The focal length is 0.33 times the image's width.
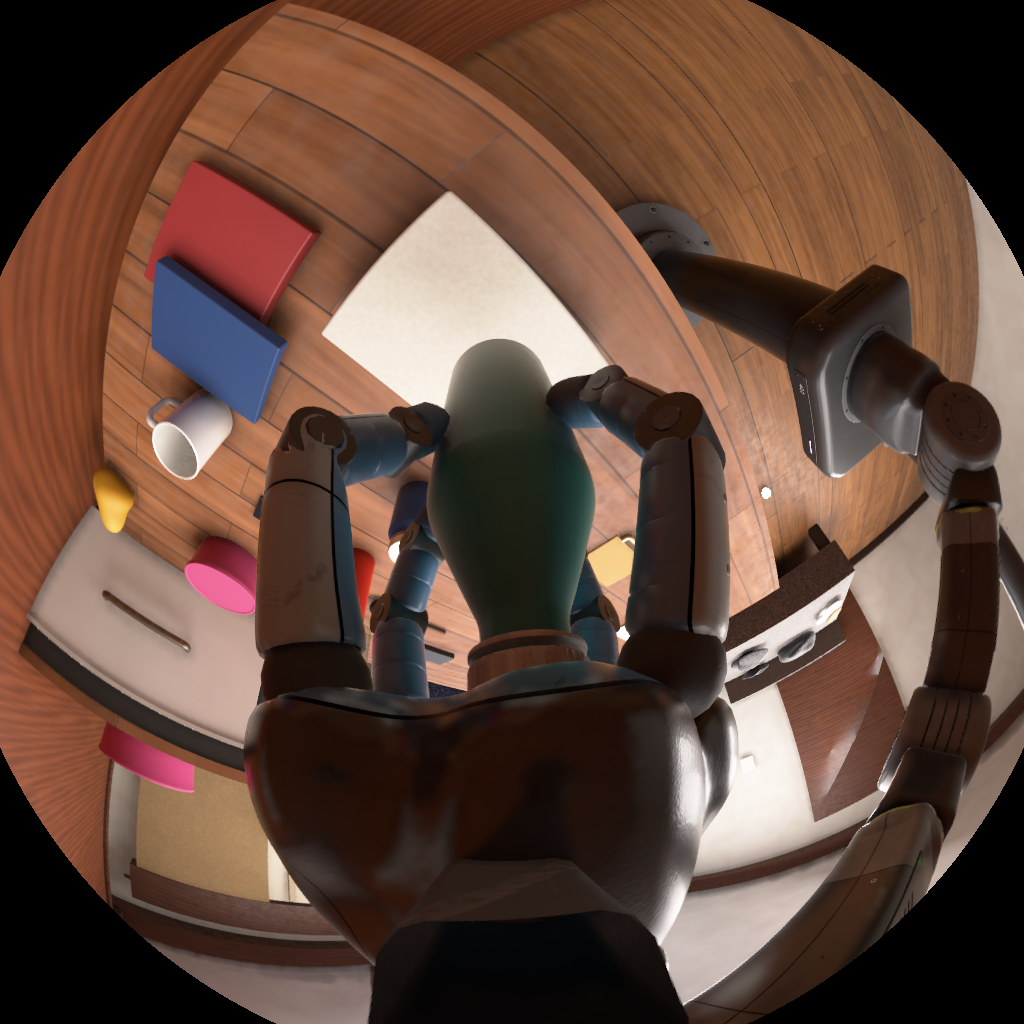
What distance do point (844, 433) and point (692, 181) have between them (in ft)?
3.225

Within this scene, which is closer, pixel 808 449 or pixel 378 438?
pixel 378 438

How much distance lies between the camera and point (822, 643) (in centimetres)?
227.6

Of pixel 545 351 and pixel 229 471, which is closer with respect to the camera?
pixel 545 351

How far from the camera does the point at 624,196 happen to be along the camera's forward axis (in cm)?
67.4

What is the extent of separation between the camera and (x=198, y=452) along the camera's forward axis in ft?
0.931

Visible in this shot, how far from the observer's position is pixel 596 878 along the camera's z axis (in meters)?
0.017

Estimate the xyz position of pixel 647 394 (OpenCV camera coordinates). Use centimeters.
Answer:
(3.4, -2.9, 7.7)

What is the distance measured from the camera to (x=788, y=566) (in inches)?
89.72

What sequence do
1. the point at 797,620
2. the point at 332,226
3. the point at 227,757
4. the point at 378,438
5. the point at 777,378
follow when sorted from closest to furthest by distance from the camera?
1. the point at 378,438
2. the point at 332,226
3. the point at 227,757
4. the point at 777,378
5. the point at 797,620

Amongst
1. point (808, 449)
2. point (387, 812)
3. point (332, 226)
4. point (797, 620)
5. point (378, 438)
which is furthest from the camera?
point (797, 620)

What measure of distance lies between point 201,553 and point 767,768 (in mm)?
4509

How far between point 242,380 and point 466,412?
0.370 metres

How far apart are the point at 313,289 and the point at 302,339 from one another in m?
0.062

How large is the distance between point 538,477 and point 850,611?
434.7 centimetres

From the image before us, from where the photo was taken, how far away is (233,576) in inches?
19.00

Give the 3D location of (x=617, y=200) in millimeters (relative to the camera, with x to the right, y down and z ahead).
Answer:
(320, -944, 686)

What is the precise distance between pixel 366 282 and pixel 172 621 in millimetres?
901

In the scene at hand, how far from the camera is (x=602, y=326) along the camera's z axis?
33.1 cm

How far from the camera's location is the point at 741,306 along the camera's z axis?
443mm

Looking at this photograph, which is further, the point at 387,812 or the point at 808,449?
the point at 808,449

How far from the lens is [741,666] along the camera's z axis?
212.8 cm

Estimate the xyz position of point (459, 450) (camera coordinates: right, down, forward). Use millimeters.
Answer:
(-15, -17, 94)
